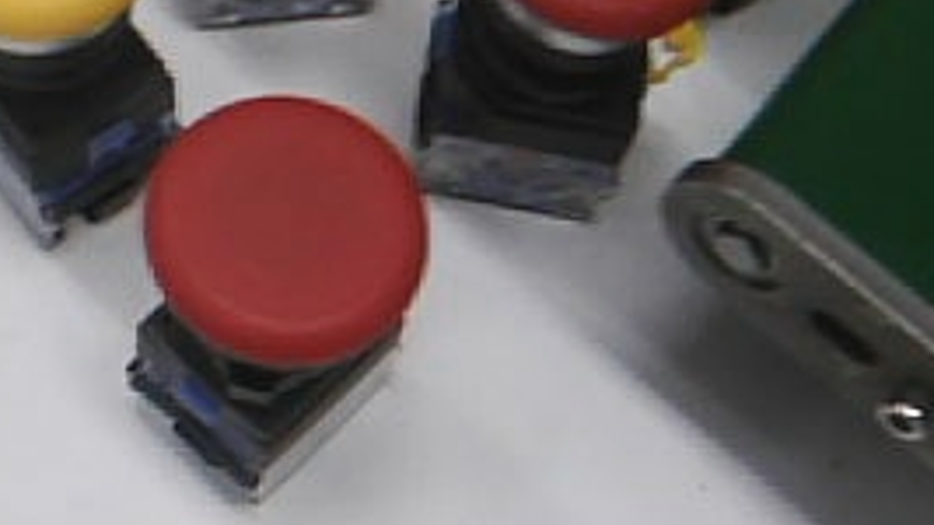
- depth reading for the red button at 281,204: 22.5 centimeters
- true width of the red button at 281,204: 3.7 centimeters
